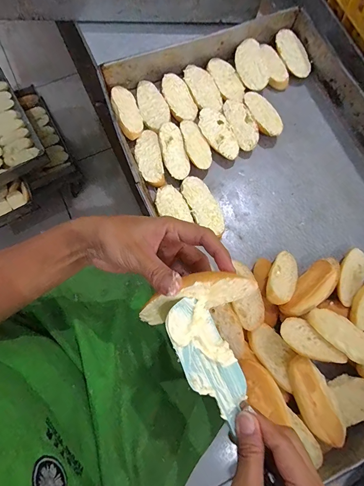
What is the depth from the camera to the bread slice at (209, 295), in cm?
23.9
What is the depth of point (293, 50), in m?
0.496
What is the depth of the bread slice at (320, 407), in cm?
33.9
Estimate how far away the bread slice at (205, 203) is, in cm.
43.8
